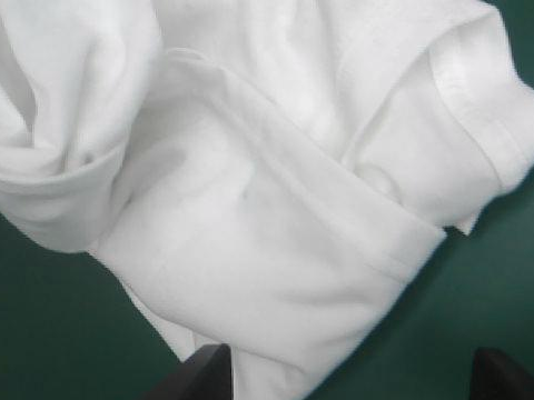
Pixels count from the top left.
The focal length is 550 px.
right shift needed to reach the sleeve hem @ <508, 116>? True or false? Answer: true
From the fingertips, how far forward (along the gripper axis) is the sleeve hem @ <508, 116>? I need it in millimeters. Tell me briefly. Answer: Roughly 74 mm ahead of the tips.
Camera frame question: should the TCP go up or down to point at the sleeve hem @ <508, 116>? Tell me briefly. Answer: Shift up, then it points at the sleeve hem @ <508, 116>.
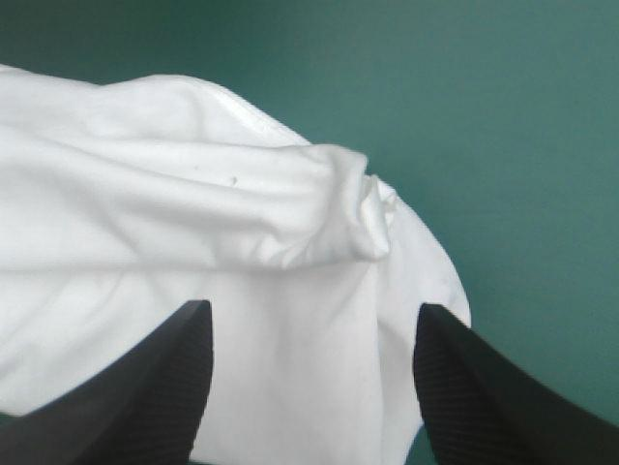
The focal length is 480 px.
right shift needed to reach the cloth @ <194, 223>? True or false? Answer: false
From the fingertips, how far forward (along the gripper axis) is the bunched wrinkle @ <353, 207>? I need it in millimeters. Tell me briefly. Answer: Roughly 42 mm ahead of the tips.
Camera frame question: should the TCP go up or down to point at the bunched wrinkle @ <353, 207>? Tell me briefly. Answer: Shift up, then it points at the bunched wrinkle @ <353, 207>.
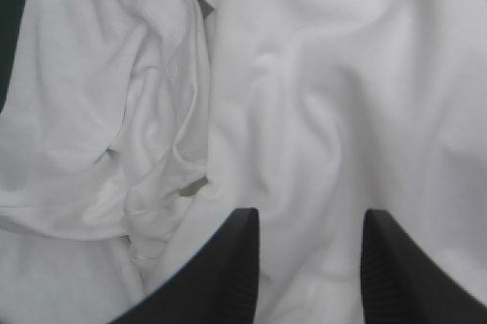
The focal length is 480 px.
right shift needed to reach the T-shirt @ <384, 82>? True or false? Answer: true
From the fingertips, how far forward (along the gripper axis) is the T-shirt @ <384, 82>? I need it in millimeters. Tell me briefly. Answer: Roughly 88 mm ahead of the tips.
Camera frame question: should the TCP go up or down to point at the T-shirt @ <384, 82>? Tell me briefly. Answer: Shift up, then it points at the T-shirt @ <384, 82>.
